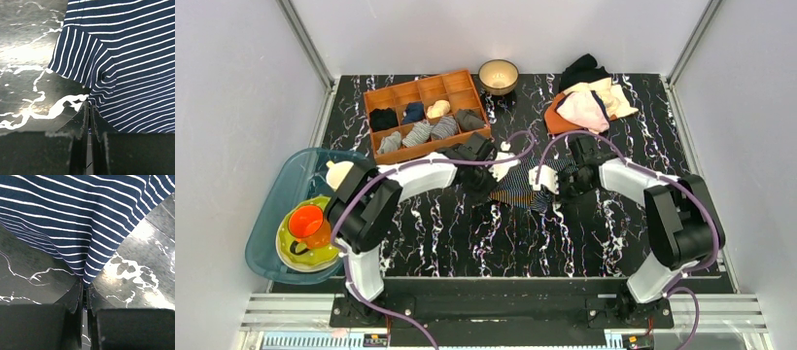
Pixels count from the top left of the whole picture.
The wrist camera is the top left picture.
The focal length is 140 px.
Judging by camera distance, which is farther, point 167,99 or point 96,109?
point 167,99

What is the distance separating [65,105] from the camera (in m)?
0.15

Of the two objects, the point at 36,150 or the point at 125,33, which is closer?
the point at 36,150

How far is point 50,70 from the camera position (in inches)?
5.49

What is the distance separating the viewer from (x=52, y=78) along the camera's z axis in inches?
5.60

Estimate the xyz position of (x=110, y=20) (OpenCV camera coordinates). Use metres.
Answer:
(0.020, -0.060, 0.128)

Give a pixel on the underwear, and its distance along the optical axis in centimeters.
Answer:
[144, 62], 14.0 centimeters

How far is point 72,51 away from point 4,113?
0.10 metres

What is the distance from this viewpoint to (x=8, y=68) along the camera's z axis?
13.5 cm

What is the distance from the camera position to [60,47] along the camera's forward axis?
13.1 cm

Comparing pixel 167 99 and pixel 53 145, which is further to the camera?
pixel 167 99

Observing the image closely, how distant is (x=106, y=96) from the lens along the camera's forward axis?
14.7 cm

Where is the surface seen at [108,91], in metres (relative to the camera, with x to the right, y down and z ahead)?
(0.022, 0.004, 0.145)

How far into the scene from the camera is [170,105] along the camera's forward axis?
0.16m

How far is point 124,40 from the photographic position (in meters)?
0.13

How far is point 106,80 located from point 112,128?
62 mm
